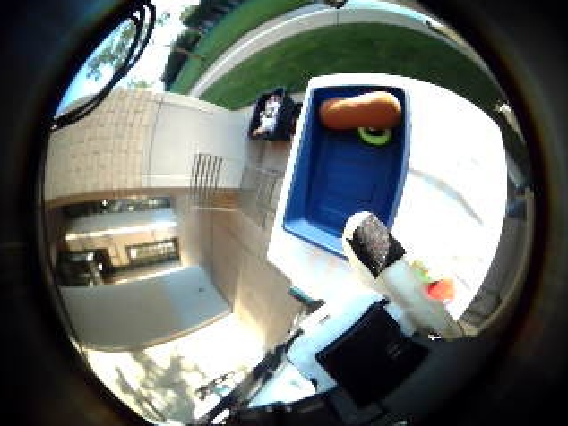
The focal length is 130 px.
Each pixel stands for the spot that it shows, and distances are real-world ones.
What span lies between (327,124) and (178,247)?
5357mm

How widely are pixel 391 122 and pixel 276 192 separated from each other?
4.415 ft

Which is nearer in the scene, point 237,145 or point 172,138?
point 172,138

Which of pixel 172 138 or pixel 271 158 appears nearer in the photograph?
pixel 172 138

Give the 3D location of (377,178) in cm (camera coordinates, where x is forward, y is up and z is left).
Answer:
(28.1, 8.3, -22.4)

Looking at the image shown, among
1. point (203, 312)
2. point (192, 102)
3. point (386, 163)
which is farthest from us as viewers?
point (203, 312)

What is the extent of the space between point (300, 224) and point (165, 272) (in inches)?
176.26

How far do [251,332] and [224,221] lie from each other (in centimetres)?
242.1

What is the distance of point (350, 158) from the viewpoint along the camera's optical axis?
0.316 m

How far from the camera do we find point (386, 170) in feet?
0.870

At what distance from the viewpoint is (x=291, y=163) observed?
0.433 m

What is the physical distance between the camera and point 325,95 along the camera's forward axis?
0.907 ft

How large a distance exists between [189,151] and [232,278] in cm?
231.9

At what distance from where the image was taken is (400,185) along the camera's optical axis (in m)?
0.187

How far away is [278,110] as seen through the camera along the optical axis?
3.392 feet

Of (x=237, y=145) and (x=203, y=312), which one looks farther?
(x=203, y=312)

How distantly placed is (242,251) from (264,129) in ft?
5.671

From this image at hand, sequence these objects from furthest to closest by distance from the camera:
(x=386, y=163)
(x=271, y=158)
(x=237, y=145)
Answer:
(x=271, y=158) → (x=237, y=145) → (x=386, y=163)

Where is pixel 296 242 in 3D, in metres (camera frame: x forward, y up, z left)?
(0.444, -0.098, -0.042)

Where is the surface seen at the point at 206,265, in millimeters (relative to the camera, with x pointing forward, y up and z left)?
(3246, -1445, 2083)

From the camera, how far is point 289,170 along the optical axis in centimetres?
44.0

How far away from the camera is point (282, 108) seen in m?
1.047

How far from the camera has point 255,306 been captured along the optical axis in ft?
6.627
